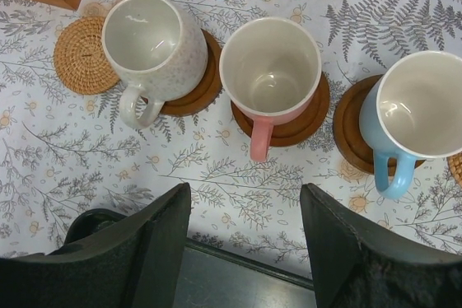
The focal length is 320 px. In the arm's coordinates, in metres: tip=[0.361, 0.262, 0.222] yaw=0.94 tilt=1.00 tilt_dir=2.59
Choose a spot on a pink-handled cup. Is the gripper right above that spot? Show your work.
Pink-handled cup: pixel (270, 60)
Spot straight below the gripper: (270, 190)
Gap right in the picture ≈ 0.003 m
Gap up in the picture ≈ 0.133 m
Picture right, in the arm's axes = (cos(yaw), sin(yaw)) = (cos(0.94), sin(0.94)) = (0.590, 0.808)
Picture up, in the arm's axes = (-sin(yaw), cos(yaw)) = (-0.808, 0.590)
Move = gap right × picture right + gap up × picture up = 0.003 × (0.590, 0.808) + 0.133 × (-0.808, 0.590) = (-0.106, 0.081) m
New position = tip + move = (0.361, 0.262) + (-0.106, 0.081) = (0.255, 0.343) m
Length of the move = √((-0.106)² + 0.081²) = 0.133 m
Lined up (within 0.02 m)? 0.133 ≥ 0.02, so no
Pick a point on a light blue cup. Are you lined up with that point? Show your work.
Light blue cup: pixel (426, 110)
Spot straight below the gripper: (270, 190)
Gap right in the picture ≈ 0.154 m
Gap up in the picture ≈ 0.077 m
Picture right, in the arm's axes = (cos(yaw), sin(yaw)) = (cos(0.94), sin(0.94)) = (0.590, 0.808)
Picture up, in the arm's axes = (-sin(yaw), cos(yaw)) = (-0.808, 0.590)
Move = gap right × picture right + gap up × picture up = 0.154 × (0.590, 0.808) + 0.077 × (-0.808, 0.590) = (0.029, 0.170) m
New position = tip + move = (0.361, 0.262) + (0.029, 0.170) = (0.390, 0.432) m
Length of the move = √(0.029² + 0.170²) = 0.172 m
Lined up (within 0.02 m)? 0.172 ≥ 0.02, so no
